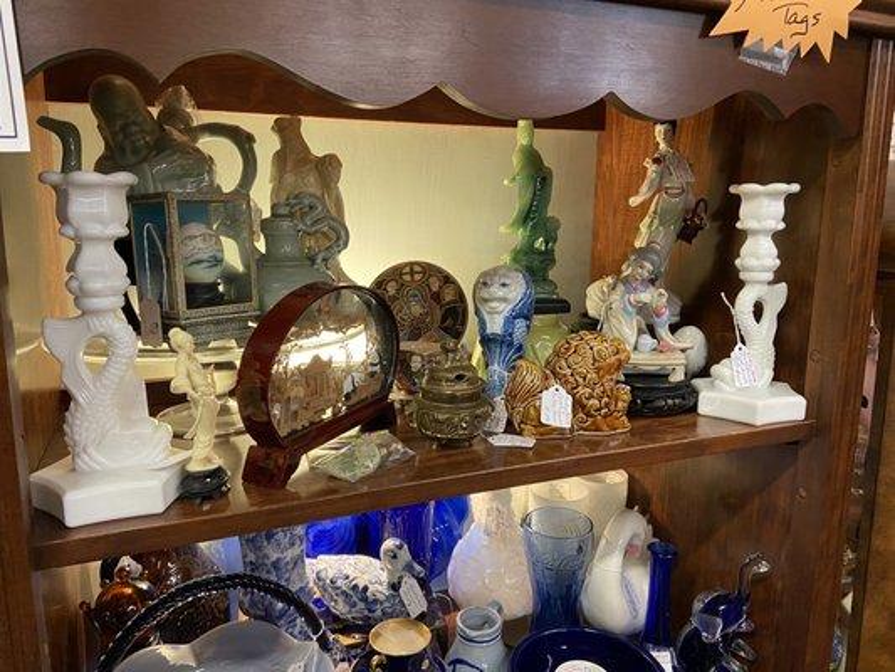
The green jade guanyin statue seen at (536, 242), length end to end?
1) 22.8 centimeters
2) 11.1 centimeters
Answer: 1) 22.8 centimeters
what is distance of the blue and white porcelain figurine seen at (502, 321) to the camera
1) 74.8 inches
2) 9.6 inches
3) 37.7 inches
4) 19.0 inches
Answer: 3) 37.7 inches
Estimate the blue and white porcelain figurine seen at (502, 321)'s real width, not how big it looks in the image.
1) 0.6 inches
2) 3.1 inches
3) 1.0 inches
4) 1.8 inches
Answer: 4) 1.8 inches
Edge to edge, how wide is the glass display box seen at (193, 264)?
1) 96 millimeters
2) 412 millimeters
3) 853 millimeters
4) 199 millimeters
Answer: 1) 96 millimeters
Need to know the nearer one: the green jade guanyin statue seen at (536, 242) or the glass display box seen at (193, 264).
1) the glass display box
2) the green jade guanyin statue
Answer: 1) the glass display box
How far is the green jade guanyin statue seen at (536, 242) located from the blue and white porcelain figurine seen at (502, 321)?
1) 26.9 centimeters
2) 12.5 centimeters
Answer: 2) 12.5 centimeters
